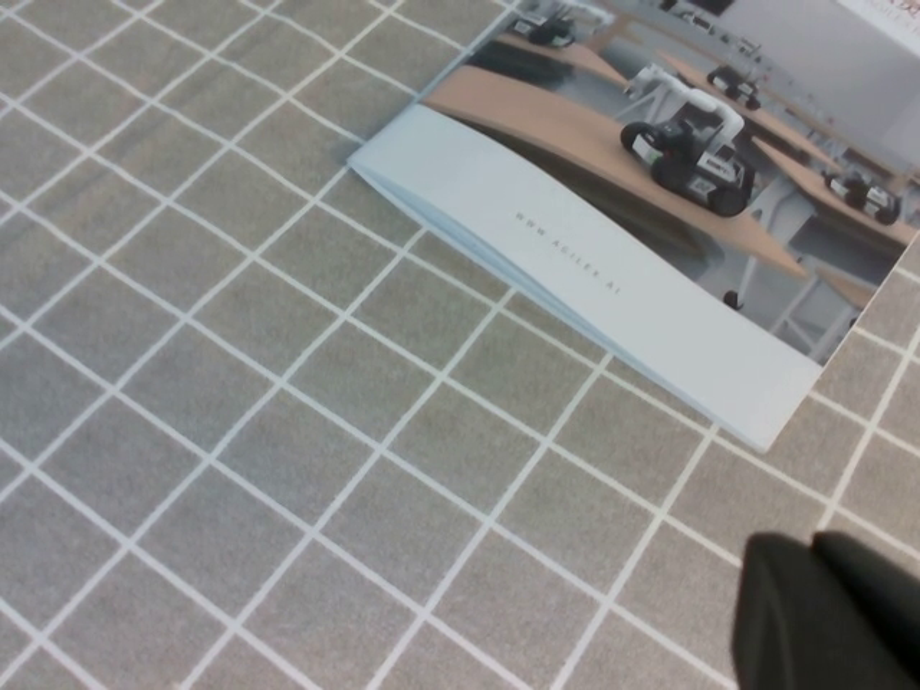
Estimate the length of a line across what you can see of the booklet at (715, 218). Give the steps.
Real span ≈ 20.7 cm
Endpoints: (471, 53), (858, 315)
Apparent span = √((858 - 471)² + (315 - 53)²) = 467 px
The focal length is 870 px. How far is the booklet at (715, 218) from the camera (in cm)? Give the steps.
Distance from the camera = focal length × real span / apparent span = 870 × 20.7 / 467 = 38.6 cm
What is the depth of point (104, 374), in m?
0.33
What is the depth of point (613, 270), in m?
0.35
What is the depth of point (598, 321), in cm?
34.6
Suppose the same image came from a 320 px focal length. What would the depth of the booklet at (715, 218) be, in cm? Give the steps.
Distance from the camera = focal length × real span / apparent span = 320 × 20.7 / 467 = 14.2 cm
